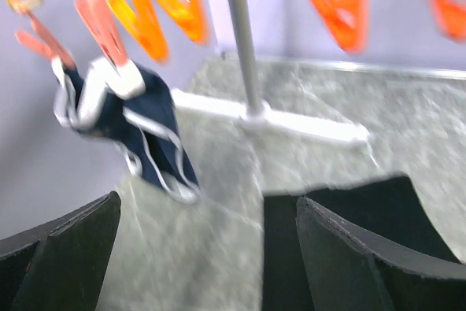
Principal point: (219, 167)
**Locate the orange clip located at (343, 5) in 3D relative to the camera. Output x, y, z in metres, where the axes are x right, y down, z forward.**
(0.065, -0.084, 0.158)

